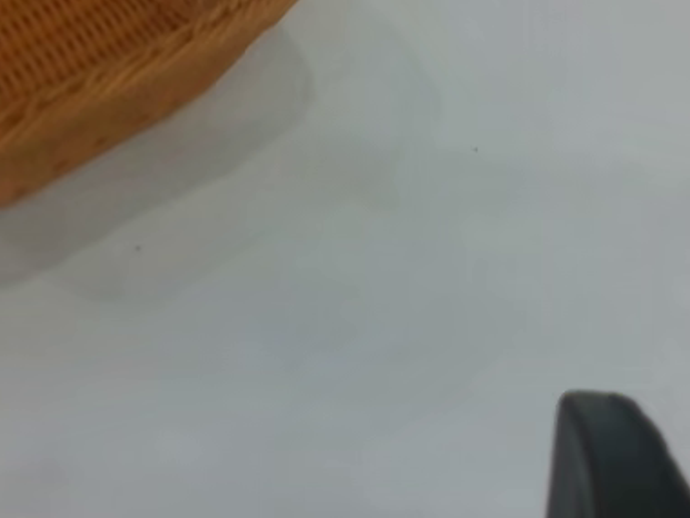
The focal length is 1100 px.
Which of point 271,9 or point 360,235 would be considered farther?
point 360,235

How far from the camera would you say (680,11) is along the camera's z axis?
0.56 metres

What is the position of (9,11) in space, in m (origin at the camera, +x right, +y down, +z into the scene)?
(-0.154, -0.113, 0.494)

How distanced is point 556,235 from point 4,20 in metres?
0.27

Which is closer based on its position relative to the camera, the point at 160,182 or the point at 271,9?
the point at 271,9

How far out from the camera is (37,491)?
0.41 meters

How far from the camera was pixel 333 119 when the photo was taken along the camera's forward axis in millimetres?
507

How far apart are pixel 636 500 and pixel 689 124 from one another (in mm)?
456

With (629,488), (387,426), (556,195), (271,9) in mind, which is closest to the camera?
(629,488)

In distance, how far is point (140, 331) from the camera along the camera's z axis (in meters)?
0.45

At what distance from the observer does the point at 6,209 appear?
465 millimetres

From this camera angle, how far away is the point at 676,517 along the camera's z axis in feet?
0.33

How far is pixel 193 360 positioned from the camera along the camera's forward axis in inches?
17.54

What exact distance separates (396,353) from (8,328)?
0.16 metres

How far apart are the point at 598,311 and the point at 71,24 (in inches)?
10.46

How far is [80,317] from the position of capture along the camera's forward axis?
17.62 inches

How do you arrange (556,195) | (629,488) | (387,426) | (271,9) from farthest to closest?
(556,195)
(387,426)
(271,9)
(629,488)

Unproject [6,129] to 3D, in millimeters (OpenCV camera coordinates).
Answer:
(-113, -43, 360)

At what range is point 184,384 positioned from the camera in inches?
17.36

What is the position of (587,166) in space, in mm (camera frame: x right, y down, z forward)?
(110, -43, 513)

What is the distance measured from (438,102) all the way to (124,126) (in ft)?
0.50

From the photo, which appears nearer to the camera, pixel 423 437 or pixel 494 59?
pixel 423 437

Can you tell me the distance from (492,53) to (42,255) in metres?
0.23
